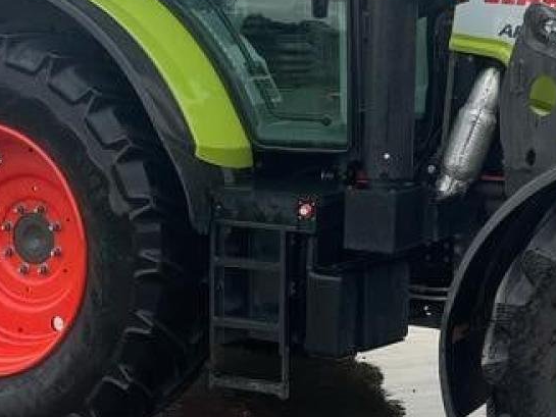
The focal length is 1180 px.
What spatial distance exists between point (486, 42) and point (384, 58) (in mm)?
442

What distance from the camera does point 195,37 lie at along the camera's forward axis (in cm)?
384

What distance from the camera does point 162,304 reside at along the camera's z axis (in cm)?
364

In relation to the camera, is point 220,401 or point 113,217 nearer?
point 113,217

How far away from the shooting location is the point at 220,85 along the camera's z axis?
3.79 metres

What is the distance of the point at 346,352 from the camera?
361 centimetres

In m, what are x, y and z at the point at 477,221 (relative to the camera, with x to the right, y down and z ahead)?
(0.65, 0.04, 3.85)

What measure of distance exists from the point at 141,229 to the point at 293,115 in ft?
1.95

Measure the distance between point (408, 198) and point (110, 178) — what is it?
0.90m

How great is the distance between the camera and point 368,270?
3.68 metres

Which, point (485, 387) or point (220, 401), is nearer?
point (485, 387)

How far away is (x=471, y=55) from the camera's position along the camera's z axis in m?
3.72

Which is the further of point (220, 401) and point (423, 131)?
point (220, 401)

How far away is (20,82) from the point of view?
376 centimetres

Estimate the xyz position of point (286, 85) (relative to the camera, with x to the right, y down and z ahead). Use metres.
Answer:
(0.03, -0.39, 3.74)

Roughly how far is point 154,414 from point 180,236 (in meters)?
0.61

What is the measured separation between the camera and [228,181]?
3.76m

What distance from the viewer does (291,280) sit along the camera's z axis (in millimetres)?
3657

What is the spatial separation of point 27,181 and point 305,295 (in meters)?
1.08

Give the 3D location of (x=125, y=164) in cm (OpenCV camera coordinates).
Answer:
(-45, -13, 361)

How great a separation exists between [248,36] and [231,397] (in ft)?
4.87
